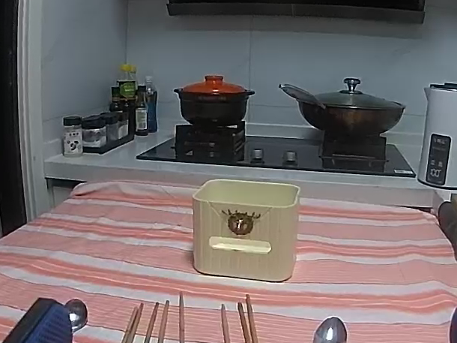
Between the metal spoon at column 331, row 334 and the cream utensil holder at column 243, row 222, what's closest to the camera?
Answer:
the metal spoon
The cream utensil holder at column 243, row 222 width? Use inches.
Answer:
approx. 6.4 in
